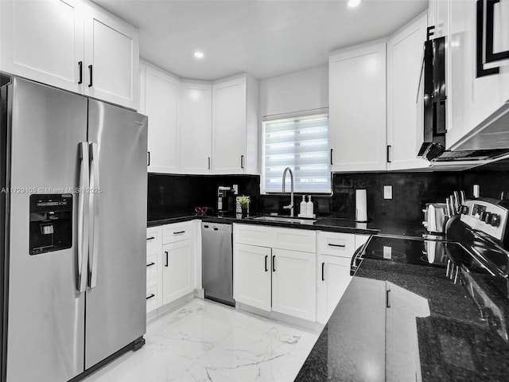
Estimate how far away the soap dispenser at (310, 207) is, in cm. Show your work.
Opposite edges: (310, 195), (310, 218)
True span ≈ 24.3 cm
Span in pixels = 218 - 195 = 23 px
Focal length ≈ 270 px
Depth = focal length * true span / span in pixels = 270 * 24.3 / 23 = 285.3 cm
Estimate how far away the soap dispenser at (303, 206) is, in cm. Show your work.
Opposite edges: (303, 194), (302, 217)
True span ≈ 24.4 cm
Span in pixels = sqrt((303 - 302)^2 + (217 - 194)^2) = 23 px
Depth = focal length * true span / span in pixels = 270 * 24.4 / 23 = 286.4 cm
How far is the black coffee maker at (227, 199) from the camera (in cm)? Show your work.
Opposite edges: (226, 186), (225, 215)
True span ≈ 37.3 cm
Span in pixels = sqrt((226 - 225)^2 + (215 - 186)^2) = 29 px
Depth = focal length * true span / span in pixels = 270 * 37.3 / 29 = 347.3 cm
